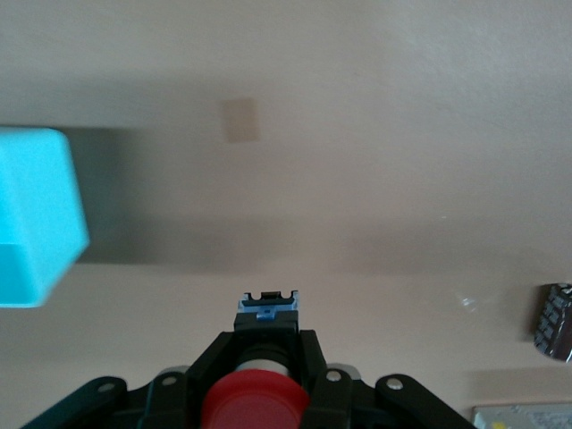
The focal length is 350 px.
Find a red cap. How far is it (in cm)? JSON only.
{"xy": [258, 407], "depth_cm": 9.3}
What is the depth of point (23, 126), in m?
0.245
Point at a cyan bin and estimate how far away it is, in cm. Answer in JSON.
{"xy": [36, 214], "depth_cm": 21.2}
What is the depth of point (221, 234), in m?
0.279
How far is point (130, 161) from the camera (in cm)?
25.5
